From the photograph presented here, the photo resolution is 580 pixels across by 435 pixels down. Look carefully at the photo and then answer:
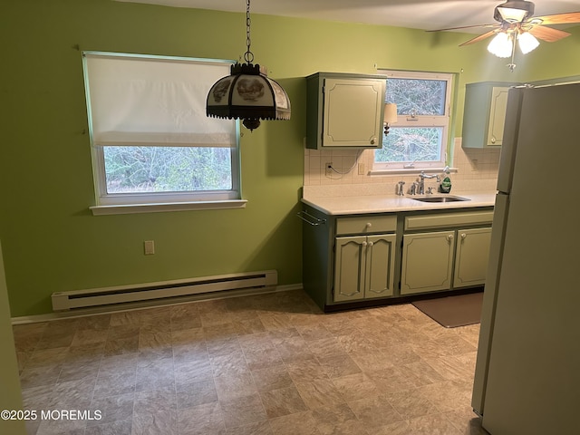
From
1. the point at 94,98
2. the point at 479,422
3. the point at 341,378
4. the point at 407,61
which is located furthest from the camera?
the point at 407,61

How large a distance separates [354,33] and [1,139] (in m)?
2.90

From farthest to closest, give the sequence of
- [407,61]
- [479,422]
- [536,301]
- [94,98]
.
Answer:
1. [407,61]
2. [94,98]
3. [479,422]
4. [536,301]

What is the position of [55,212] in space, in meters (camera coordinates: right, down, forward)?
(-1.80, -0.04, 3.09)

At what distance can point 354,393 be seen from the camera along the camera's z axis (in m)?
2.31

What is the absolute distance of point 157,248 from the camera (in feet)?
11.1

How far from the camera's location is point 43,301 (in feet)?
10.4

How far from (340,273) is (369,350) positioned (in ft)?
2.25

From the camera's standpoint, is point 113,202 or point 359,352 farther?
point 113,202

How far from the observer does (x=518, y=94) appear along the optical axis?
1.73 metres

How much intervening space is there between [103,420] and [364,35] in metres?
3.43

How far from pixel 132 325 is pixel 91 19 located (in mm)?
2293

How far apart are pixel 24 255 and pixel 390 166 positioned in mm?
3222

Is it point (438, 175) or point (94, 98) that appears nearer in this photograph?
point (94, 98)

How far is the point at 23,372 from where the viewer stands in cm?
250

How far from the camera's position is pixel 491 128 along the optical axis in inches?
150

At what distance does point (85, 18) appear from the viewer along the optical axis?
9.53ft

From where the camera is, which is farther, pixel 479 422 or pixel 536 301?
pixel 479 422

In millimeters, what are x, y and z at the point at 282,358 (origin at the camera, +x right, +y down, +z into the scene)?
(-51, 935, 2670)

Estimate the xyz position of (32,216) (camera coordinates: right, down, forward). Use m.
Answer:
(-1.96, -0.01, 3.05)

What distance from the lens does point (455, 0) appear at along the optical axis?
288 centimetres

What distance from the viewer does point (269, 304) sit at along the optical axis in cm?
350

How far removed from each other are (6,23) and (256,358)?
2.86 metres
